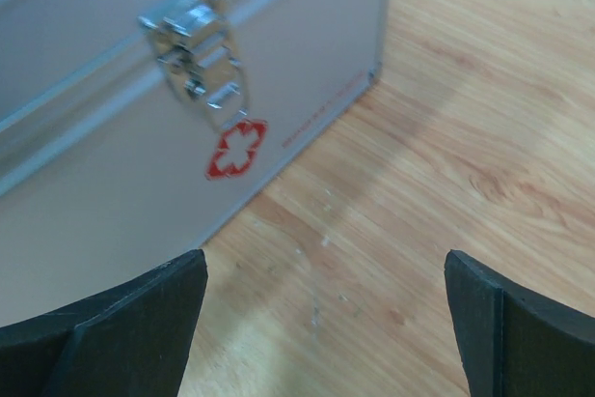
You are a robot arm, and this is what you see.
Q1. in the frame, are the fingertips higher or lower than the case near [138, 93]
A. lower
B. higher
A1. A

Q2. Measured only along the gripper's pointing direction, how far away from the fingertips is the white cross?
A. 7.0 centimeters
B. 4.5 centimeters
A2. A

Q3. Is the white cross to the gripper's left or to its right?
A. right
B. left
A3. B

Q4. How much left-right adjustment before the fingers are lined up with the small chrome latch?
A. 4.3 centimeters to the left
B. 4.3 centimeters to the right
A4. A

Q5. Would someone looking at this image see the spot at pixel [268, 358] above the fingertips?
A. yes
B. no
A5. B

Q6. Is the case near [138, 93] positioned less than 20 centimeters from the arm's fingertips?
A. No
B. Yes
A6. B

